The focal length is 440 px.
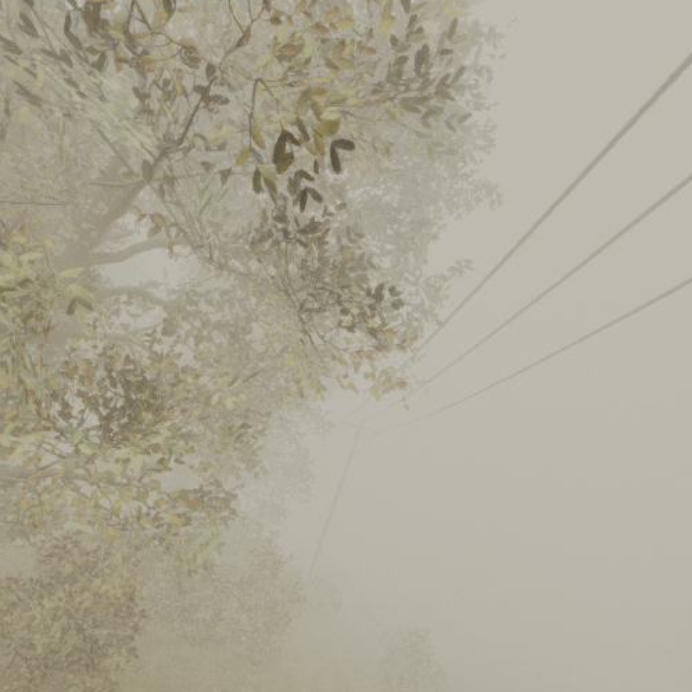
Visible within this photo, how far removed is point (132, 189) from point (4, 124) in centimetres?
204

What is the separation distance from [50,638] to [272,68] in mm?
9913

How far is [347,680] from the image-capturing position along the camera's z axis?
1683 centimetres

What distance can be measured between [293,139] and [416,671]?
21.6m

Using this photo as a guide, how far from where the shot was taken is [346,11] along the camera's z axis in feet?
13.7

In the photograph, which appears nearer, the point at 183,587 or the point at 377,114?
the point at 377,114

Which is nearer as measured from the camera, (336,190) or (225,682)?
(336,190)

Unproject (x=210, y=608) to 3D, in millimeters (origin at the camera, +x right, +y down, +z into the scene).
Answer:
(-4127, 8017, 13266)

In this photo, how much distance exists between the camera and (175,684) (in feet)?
34.3

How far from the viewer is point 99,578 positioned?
28.0 ft

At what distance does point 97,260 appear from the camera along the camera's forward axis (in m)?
7.95

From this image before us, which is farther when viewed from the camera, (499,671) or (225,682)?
(499,671)

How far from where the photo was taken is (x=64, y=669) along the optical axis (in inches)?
333

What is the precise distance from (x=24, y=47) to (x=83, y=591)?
348 inches

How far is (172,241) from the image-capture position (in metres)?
4.80

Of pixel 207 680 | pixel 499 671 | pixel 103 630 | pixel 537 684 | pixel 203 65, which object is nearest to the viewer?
pixel 103 630

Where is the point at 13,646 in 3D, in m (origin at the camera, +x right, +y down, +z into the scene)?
(-6.72, 6.10, 8.84)

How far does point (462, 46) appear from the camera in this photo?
8882mm

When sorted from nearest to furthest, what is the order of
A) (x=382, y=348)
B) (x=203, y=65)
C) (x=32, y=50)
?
(x=382, y=348), (x=32, y=50), (x=203, y=65)

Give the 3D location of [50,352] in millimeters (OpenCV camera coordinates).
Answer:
(-5543, 147, 8461)

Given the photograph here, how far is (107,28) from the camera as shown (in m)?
3.18

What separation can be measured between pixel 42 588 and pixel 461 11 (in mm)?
10791
